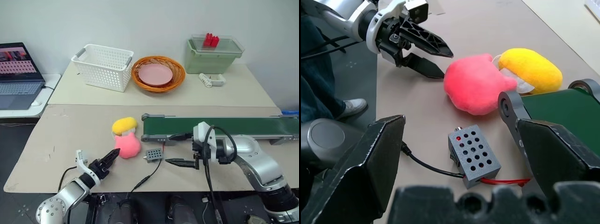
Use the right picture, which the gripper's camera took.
the toy at pixel [475, 87] observed depth (m): 0.243
the point at [576, 45] observed depth (m): 0.383
the point at [315, 120] observed depth (m): 0.335
the point at [413, 111] observed depth (m): 0.278
the point at [368, 146] observed depth (m): 0.063
